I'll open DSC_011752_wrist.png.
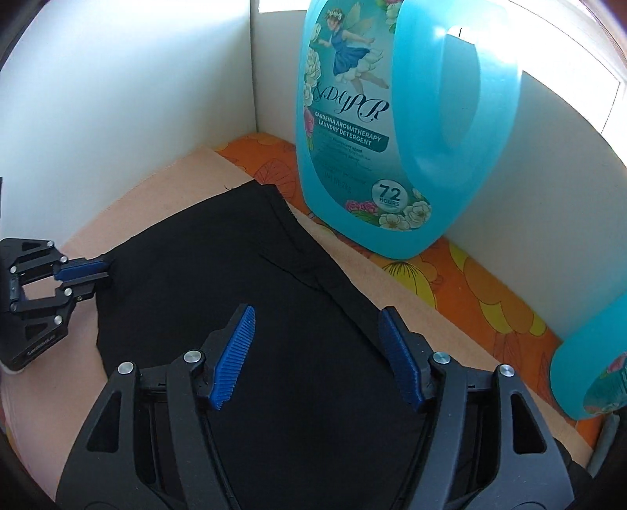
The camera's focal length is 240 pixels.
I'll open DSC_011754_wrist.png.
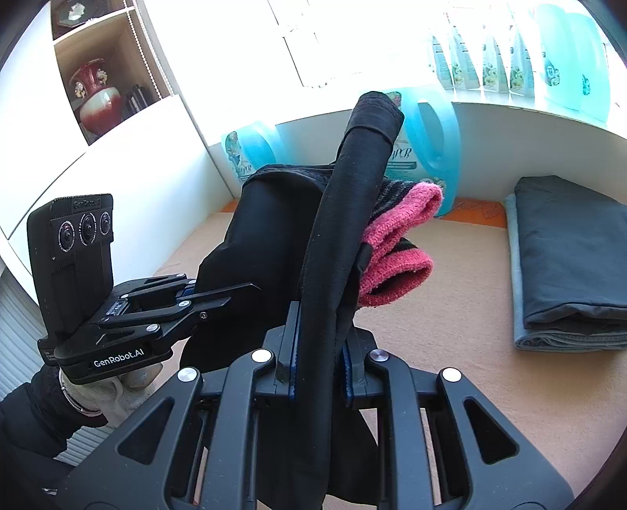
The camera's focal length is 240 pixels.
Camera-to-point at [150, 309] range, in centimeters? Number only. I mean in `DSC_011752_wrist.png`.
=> 17.0
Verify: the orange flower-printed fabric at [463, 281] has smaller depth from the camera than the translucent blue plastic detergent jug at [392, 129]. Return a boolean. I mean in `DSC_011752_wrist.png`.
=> false
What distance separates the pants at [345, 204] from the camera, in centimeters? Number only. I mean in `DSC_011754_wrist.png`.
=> 8.5
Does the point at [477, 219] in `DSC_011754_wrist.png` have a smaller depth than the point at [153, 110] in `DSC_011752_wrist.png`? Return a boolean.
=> false
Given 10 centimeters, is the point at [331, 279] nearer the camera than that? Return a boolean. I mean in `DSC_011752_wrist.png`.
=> false
